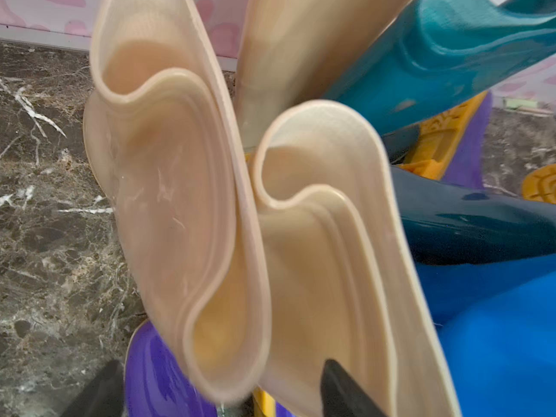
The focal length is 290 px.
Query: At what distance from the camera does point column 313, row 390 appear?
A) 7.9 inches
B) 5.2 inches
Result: B)
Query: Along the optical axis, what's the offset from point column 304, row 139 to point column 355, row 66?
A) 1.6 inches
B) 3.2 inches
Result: B)
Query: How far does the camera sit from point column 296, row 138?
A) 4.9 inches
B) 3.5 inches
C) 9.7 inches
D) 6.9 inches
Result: A)
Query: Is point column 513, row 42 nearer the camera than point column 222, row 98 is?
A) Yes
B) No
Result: B)
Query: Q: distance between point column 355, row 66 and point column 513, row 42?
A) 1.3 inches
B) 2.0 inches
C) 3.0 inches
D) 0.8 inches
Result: C)
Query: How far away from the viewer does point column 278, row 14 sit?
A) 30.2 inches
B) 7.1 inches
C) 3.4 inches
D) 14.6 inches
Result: B)
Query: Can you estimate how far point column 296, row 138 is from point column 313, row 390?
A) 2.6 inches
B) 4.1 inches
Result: B)
